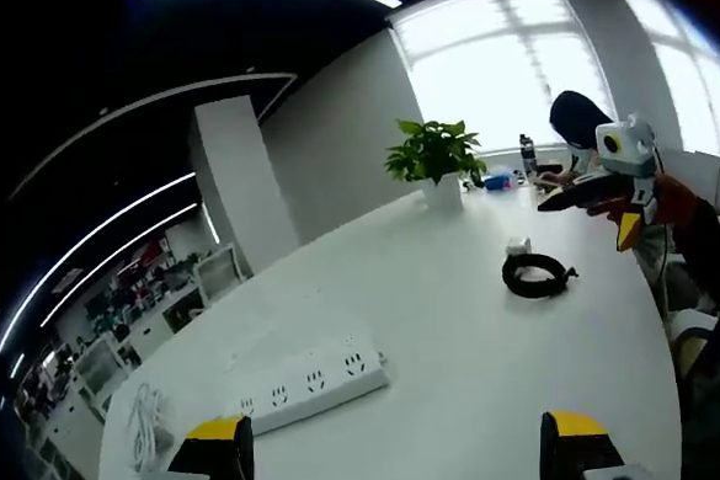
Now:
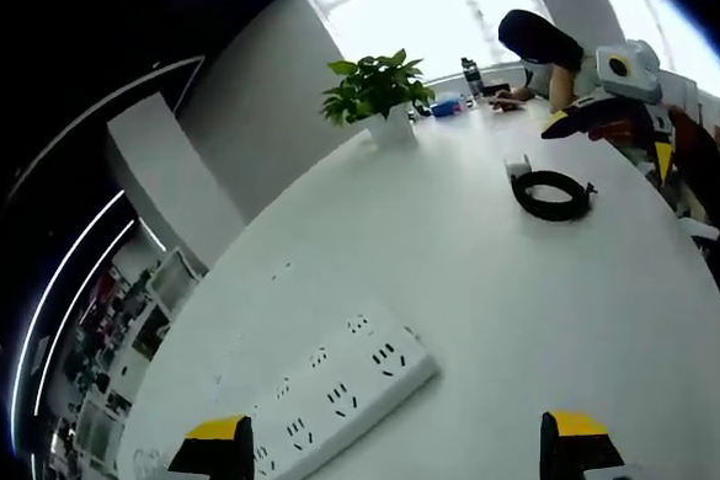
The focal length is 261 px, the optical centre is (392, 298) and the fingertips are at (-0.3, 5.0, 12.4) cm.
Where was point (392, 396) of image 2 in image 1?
[347, 389]
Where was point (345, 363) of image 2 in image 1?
[326, 360]
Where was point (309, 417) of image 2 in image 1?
[289, 387]
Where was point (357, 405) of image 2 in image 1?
[323, 387]
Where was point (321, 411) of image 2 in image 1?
[299, 385]
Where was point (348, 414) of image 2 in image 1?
[316, 391]
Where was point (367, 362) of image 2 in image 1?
[340, 362]
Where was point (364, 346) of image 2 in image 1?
[343, 352]
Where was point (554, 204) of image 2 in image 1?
[530, 283]
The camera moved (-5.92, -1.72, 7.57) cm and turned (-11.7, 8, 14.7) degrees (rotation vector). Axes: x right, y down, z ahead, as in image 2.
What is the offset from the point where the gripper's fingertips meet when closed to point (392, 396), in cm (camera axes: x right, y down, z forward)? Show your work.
In image 1: (347, 389)
Lens distortion: small
Without the rotation = (347, 389) rotated by (11.7, -8, -14.7) degrees = (330, 347)
Parallax in x = 330 − 392 = -62 px
Pixels from centre = 330 − 392 = -62 px
Depth = (focal length × move right − pixels from centre × move ahead) / parallax = (261 × (-5.92) − (-62) × 7.57) / (-62) = (-1545.12 − (-469.34)) / (-62) = -1075.78 / (-62) = 17.4 cm
Right of the camera ≈ 0.0 cm
Down from the camera ≈ 6.9 cm
Offset = (right, down, depth) − fingertips = (0.0, 6.9, 17.4) − (-0.3, 5.0, 12.4) = (0.3, 1.9, 5.0) cm
Between the fingers? no
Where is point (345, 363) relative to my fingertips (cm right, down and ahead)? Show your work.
In image 1: (326, 360)
Lens distortion: small
Without the rotation = (326, 360) rotated by (11.7, -8, -14.7) degrees = (300, 327)
Parallax in x = 300 − 345 = -45 px
Pixels from centre = 300 − 392 = -92 px
Depth = (focal length × move right − pixels from centre × move ahead) / parallax = (261 × (-5.92) − (-92) × 7.57) / (-45) = (-1545.12 − (-696.44)) / (-45) = -848.68 / (-45) = 18.9 cm
Right of the camera ≈ -3.5 cm
Down from the camera ≈ 4.9 cm
Offset = (right, down, depth) − fingertips = (-3.5, 4.9, 18.9) − (-0.3, 5.0, 12.4) = (-3.2, -0.1, 6.5) cm
Between the fingers? no
